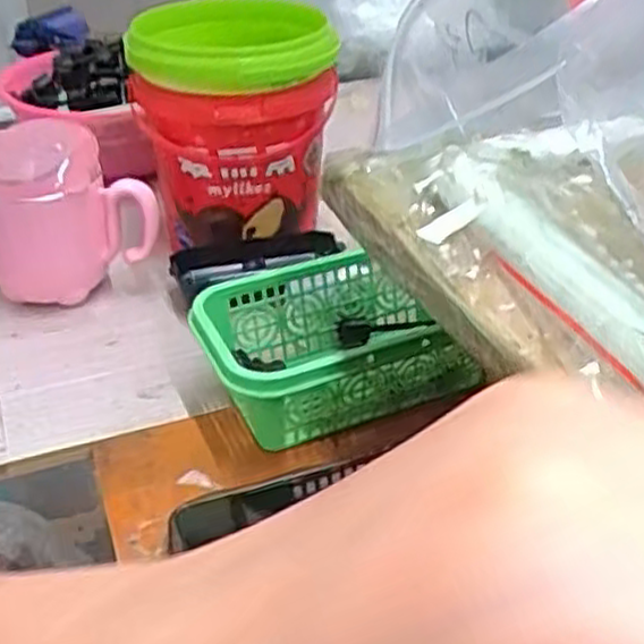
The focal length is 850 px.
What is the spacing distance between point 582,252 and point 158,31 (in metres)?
0.385

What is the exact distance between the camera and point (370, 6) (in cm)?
89.1

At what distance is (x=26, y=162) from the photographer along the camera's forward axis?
0.511 m

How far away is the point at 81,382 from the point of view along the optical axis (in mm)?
487

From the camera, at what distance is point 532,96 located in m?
0.458

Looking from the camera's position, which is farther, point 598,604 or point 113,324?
point 113,324

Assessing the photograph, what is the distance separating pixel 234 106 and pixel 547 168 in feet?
0.714

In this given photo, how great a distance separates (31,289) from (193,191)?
0.121 m

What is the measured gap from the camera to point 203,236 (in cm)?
56.5

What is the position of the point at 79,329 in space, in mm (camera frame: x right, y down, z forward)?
(-150, 4, 531)

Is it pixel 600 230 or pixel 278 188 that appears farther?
pixel 278 188

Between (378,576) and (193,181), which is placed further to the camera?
(193,181)

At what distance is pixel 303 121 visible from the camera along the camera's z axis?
53.6cm

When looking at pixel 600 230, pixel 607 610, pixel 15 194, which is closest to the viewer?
pixel 607 610

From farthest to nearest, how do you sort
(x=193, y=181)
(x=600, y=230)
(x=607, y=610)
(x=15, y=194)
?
(x=193, y=181)
(x=15, y=194)
(x=600, y=230)
(x=607, y=610)

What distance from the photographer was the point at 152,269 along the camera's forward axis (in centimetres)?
55.7

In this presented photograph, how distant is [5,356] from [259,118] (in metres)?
0.207

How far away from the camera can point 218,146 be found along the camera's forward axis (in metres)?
0.520

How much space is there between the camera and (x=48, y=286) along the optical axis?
1.799 feet

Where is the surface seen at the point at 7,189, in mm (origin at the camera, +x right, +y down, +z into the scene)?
(-183, -77, 494)

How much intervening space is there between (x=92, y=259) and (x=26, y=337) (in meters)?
0.063

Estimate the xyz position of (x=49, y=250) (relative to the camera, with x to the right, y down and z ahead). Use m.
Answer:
(-0.169, -0.045, 0.528)

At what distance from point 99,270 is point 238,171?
0.112 meters
